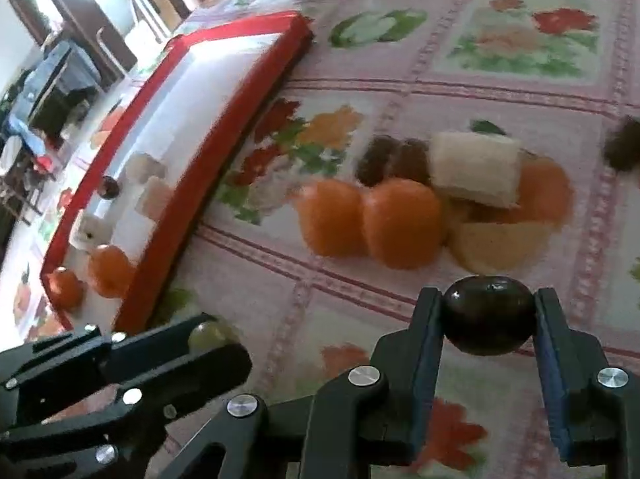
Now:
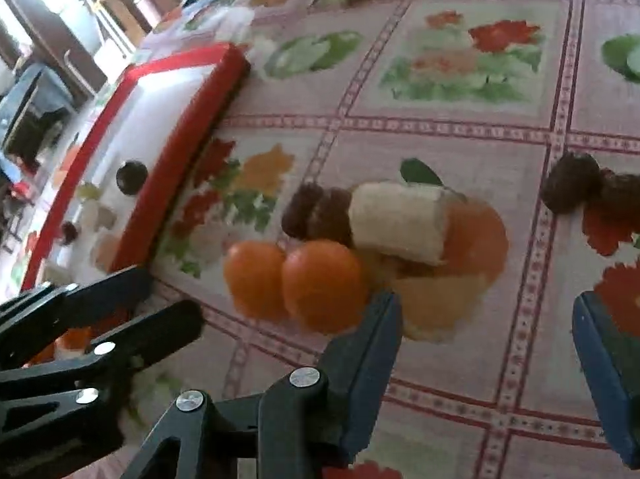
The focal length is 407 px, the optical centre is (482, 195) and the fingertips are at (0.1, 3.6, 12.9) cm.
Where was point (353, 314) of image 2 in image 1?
[428, 253]
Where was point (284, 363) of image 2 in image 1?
[347, 301]
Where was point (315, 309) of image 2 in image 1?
[395, 240]
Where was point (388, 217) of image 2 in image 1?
[470, 159]
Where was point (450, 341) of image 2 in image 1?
[519, 279]
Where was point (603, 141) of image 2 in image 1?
out of view
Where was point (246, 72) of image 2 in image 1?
[309, 42]
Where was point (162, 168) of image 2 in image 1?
[220, 125]
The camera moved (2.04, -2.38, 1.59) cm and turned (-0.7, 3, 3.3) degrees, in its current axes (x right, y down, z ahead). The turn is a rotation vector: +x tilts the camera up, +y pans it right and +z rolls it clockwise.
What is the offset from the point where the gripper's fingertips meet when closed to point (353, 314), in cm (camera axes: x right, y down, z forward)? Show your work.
Same point in image 1: (428, 253)
Lens distortion: too large to triangulate
Estimated depth ≈ 14.2 cm
Right of the camera ≈ -4.8 cm
Down from the camera ≈ 4.4 cm
Offset = (right, down, depth) - fingertips = (-4.8, 4.4, 14.2) - (0.1, 3.6, 12.9) = (-4.9, 0.8, 1.3) cm
Between the fingers? maybe
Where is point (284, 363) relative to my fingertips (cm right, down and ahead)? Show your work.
Same point in image 1: (347, 301)
Lens distortion: too large to triangulate
Estimated depth ≈ 15.0 cm
Right of the camera ≈ -8.6 cm
Down from the camera ≈ 7.2 cm
Offset = (right, down, depth) - fingertips = (-8.6, 7.2, 15.0) - (0.1, 3.6, 12.9) = (-8.7, 3.6, 2.1) cm
Between the fingers? no
